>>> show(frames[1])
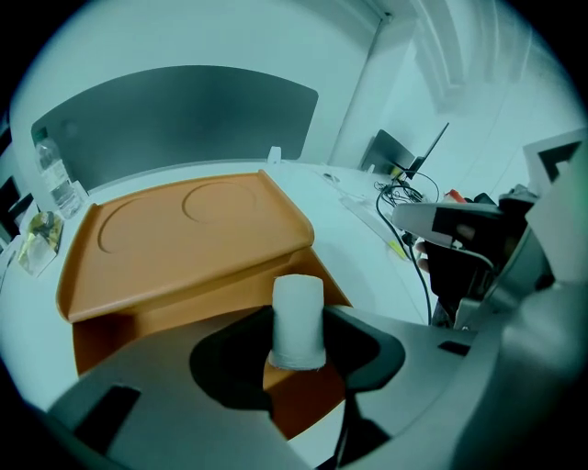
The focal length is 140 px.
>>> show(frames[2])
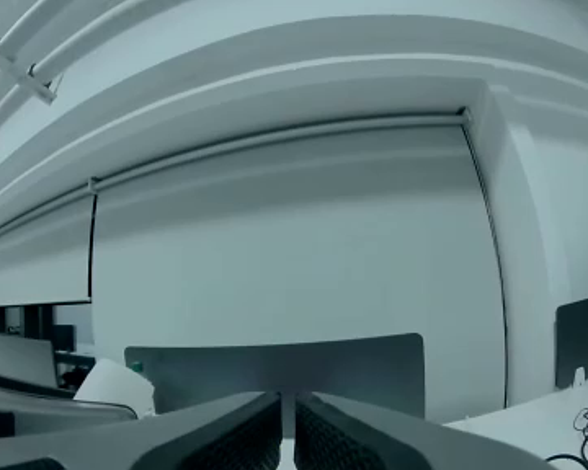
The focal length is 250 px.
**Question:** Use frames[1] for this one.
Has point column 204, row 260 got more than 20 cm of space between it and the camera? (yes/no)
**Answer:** No.

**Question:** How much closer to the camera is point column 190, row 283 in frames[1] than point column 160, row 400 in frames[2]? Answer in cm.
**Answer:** 46.3 cm.

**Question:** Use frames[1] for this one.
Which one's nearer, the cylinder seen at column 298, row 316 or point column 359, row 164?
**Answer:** The cylinder seen at column 298, row 316.

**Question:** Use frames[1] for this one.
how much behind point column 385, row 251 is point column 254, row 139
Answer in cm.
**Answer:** 7.4 cm.

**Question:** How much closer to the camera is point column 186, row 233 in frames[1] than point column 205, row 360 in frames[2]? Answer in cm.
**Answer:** 45.6 cm.

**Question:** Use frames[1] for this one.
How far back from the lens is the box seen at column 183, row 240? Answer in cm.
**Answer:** 10.3 cm.

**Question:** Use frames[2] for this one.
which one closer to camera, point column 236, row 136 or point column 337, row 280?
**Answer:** Point column 337, row 280.

